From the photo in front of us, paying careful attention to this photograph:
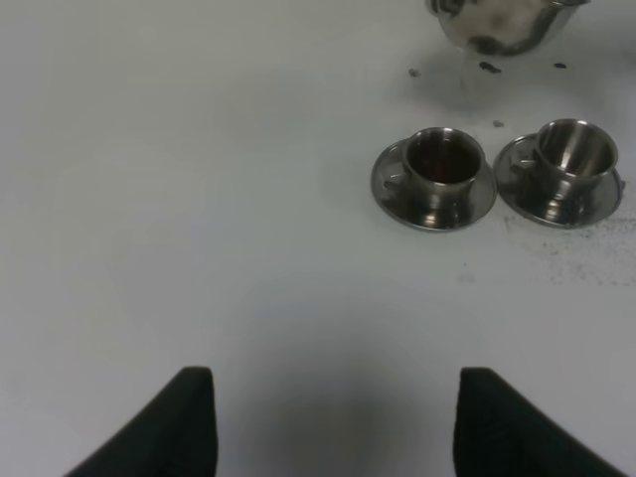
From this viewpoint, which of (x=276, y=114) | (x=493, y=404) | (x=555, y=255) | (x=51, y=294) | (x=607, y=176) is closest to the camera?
(x=493, y=404)

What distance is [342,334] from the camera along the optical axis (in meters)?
0.39

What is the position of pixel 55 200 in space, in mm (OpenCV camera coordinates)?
(-199, -31, 451)

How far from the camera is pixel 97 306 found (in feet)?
1.31

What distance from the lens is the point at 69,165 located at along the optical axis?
47.1 cm

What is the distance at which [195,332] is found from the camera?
0.39 metres

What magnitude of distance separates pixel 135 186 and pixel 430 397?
266mm

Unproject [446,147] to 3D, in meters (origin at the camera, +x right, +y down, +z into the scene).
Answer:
(0.092, -0.071, 0.452)

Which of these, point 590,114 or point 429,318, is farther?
point 590,114

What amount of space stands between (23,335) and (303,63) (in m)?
0.33

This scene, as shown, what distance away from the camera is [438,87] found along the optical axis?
21.07 inches

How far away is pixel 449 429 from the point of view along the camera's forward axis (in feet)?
0.37

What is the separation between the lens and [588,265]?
42.9 cm

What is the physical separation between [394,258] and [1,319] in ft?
0.86

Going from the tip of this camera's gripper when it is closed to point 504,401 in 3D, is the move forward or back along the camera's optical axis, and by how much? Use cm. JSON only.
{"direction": "back", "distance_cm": 2.1}

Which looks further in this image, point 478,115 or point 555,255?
point 478,115

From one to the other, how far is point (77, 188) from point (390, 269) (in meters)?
0.24

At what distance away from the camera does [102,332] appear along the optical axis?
0.39m

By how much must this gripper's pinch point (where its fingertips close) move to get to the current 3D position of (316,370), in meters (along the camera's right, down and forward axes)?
(-0.008, 0.050, 0.254)

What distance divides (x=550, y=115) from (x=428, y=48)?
12.9 cm

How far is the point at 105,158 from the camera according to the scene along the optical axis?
0.48 m

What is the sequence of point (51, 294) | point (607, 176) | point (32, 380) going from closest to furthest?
point (32, 380), point (51, 294), point (607, 176)

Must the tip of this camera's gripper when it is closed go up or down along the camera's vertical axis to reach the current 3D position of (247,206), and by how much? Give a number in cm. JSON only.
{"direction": "up", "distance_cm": 5.7}

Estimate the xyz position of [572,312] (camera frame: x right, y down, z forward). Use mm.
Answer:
(167, 47, 407)

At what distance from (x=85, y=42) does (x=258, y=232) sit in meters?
0.27

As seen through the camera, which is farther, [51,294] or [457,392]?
[51,294]

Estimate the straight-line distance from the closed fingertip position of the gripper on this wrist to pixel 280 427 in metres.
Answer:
0.25
